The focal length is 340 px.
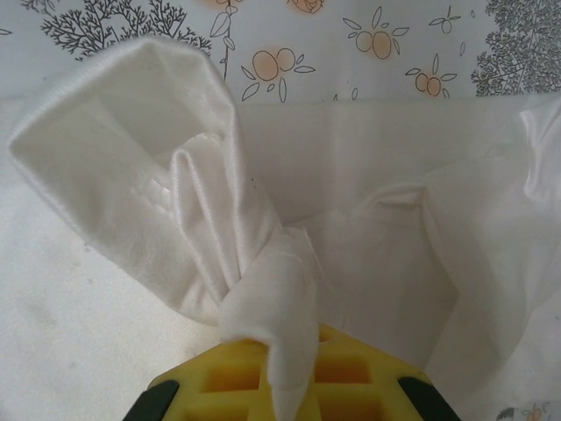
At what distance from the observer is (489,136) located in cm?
19.5

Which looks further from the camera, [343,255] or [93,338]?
[343,255]

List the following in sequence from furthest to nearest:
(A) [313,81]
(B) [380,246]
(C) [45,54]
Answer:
(B) [380,246], (A) [313,81], (C) [45,54]

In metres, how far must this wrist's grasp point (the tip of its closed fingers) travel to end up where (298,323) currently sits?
0.030

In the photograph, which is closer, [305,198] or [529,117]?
[305,198]

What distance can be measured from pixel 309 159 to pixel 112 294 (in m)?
0.100

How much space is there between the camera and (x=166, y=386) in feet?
0.203

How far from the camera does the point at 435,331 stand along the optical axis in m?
0.197

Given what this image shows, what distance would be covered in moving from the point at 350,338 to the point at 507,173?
0.177 m

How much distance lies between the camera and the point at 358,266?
0.576ft

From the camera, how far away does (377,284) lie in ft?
0.593

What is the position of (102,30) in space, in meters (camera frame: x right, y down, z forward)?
(-0.068, -0.067, 0.126)

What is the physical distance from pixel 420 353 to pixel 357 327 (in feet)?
0.156

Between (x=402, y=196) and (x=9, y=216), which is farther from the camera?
(x=402, y=196)

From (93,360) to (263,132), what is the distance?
11.2cm

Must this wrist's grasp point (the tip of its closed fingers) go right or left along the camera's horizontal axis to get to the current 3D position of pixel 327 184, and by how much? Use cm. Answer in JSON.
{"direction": "right", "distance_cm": 2.0}

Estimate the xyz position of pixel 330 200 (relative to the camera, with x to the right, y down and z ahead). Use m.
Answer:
(0.023, -0.005, 0.166)

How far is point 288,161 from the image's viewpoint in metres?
0.157

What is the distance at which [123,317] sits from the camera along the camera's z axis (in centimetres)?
12.8

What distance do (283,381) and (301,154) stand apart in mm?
113

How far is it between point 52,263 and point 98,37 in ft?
0.282

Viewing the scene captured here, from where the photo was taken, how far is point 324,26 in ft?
0.509

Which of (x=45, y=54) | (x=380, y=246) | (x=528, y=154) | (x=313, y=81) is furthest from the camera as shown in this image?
(x=528, y=154)

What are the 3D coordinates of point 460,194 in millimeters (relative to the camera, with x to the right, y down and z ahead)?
(99, -9, 191)

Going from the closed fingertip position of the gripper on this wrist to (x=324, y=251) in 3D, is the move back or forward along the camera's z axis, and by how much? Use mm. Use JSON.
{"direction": "forward", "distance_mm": 75}

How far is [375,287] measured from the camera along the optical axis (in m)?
0.181

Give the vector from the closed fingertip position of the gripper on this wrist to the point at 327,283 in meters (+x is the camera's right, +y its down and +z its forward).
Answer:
(0.021, 0.001, 0.077)
